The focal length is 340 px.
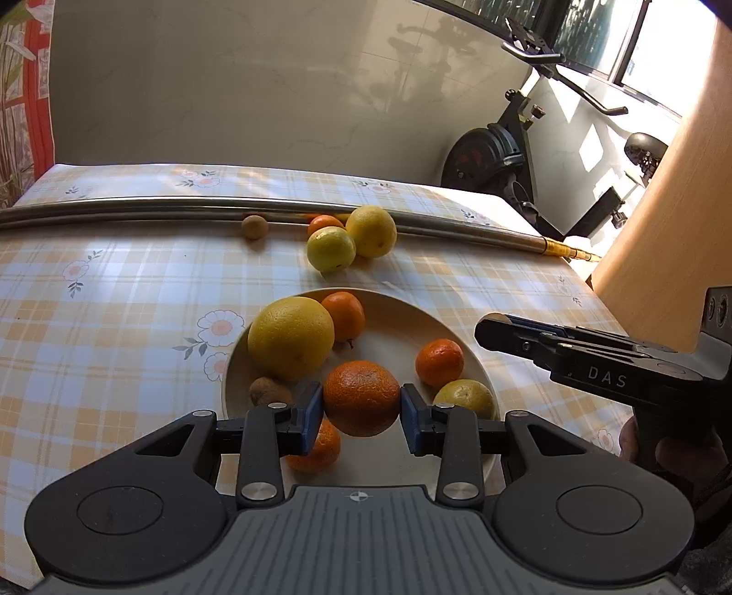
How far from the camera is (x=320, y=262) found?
0.323m

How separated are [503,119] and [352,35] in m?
0.697

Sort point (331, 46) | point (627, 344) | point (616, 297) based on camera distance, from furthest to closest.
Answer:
point (331, 46) > point (616, 297) > point (627, 344)

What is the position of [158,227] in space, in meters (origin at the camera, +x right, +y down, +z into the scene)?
(-0.225, -0.092, 0.328)

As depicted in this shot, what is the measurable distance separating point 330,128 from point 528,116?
32.70 inches

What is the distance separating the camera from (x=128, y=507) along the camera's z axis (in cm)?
4.7

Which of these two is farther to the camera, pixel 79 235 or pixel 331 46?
pixel 331 46

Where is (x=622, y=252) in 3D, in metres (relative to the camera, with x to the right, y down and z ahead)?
(0.463, -0.100, 0.466)

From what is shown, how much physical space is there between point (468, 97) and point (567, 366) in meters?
1.644

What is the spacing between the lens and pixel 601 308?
0.461 meters

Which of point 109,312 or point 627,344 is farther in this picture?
point 109,312

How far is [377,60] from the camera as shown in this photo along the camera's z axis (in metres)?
1.157

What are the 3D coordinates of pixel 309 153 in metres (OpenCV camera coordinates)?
(-0.227, -0.698, 1.405)

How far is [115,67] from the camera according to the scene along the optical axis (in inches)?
33.28

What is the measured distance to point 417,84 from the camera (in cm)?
127.2

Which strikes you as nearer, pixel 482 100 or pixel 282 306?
pixel 282 306

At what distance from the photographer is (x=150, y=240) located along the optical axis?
0.310 m

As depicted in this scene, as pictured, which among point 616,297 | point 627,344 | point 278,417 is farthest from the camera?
point 616,297

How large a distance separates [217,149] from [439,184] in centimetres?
111.0

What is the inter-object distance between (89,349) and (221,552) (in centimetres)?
25.1

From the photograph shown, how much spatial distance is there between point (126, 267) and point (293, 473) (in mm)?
249

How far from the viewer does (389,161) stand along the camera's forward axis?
5.013 feet

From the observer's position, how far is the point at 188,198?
1.096ft
